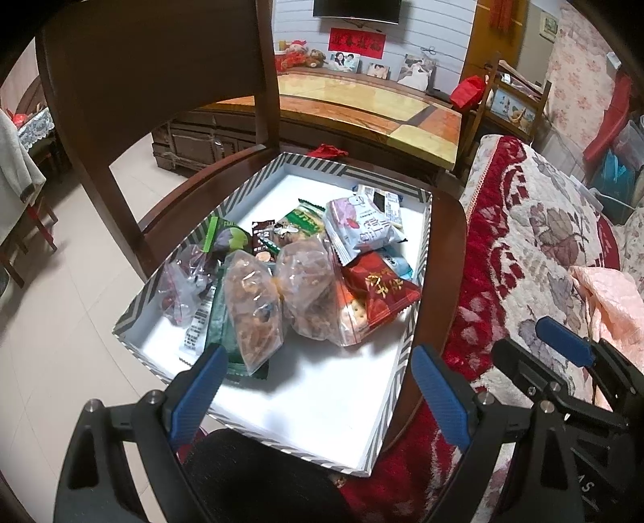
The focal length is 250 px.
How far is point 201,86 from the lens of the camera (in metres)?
0.243

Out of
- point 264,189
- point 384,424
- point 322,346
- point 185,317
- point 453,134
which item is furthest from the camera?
point 453,134

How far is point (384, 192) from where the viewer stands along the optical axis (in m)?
0.311

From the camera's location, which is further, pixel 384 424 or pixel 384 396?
pixel 384 396

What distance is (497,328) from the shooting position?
226 mm

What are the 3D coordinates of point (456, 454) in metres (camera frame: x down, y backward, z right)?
(0.163, -0.157, 0.126)

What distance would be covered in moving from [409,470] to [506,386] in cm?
14.0

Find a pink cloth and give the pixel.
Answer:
[608,298]

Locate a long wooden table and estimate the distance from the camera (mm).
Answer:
(362, 97), 721 mm

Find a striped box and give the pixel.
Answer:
[423,228]

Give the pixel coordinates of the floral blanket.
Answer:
(535, 250)

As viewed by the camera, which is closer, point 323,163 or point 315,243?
point 315,243

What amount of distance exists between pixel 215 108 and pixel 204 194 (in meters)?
0.601

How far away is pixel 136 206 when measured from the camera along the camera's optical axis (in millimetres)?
970

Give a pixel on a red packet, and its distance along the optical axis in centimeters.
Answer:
(382,290), 17.9 centimeters

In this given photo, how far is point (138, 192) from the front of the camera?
1.041 meters

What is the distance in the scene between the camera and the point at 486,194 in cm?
40.8

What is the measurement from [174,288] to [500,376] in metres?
0.326

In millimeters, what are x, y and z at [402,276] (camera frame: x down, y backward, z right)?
(0, -220, 78)

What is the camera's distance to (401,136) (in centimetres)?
48.6

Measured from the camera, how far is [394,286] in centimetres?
18.1

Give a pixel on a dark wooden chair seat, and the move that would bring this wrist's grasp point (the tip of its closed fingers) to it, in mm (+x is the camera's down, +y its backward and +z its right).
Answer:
[451, 225], offset (-110, -188, 194)

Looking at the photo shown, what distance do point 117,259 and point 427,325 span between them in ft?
3.729
